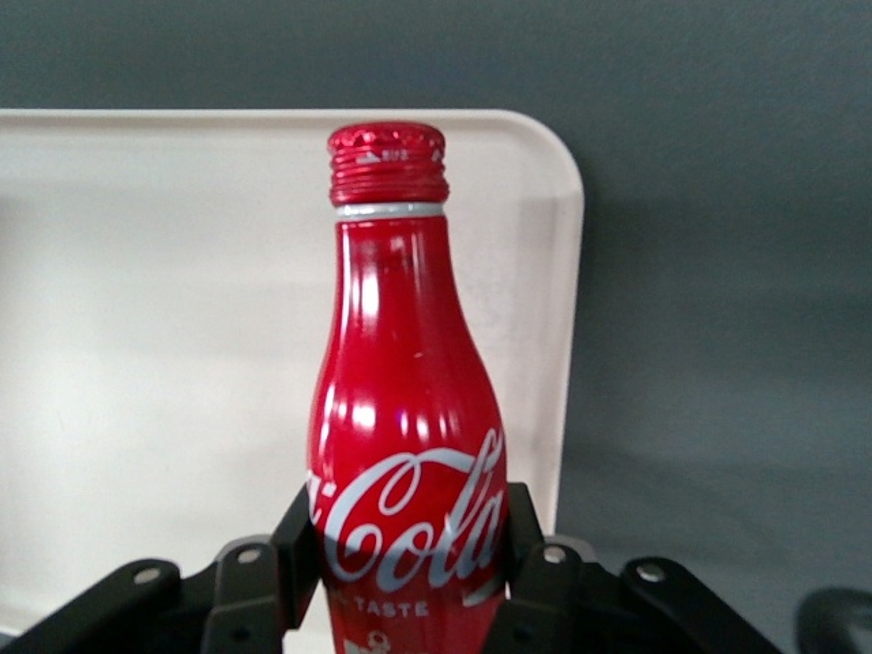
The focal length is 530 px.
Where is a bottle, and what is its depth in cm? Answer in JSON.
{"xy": [406, 442], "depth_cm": 10.6}
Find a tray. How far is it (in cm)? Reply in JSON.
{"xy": [168, 235], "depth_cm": 23.5}
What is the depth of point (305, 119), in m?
0.213
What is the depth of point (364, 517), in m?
0.109
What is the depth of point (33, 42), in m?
0.237
